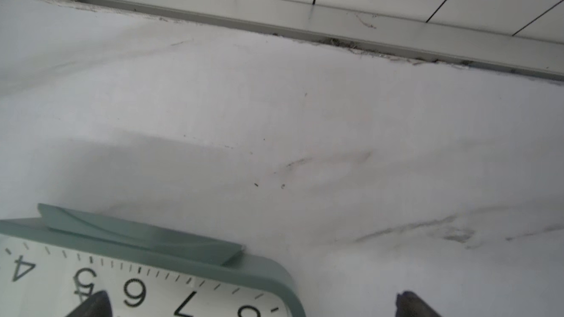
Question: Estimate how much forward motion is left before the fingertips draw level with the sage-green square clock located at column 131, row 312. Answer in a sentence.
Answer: The approach-axis offset between the TCP and the sage-green square clock located at column 131, row 312 is 0.6 in.

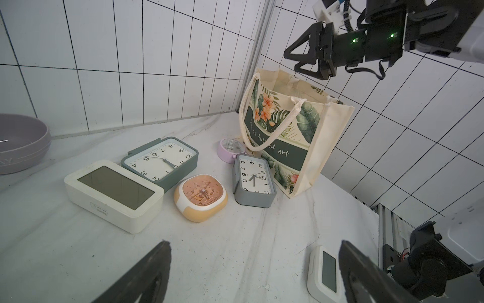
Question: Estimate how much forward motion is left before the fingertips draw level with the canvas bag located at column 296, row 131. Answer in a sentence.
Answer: The approach-axis offset between the TCP and the canvas bag located at column 296, row 131 is 13.3 in.

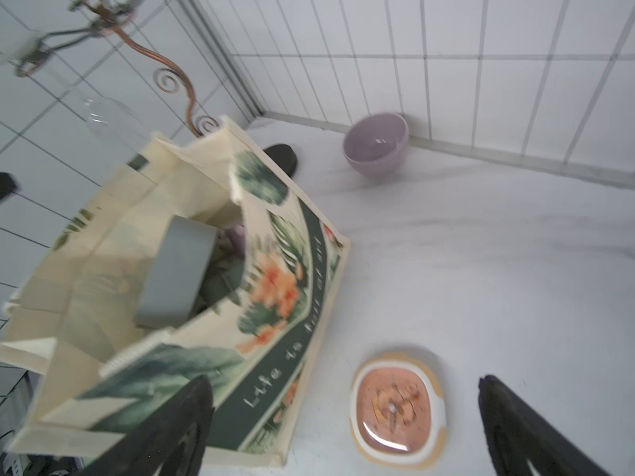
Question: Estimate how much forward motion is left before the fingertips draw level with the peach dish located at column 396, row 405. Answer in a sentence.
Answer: The approach-axis offset between the TCP and the peach dish located at column 396, row 405 is 4.7 in.

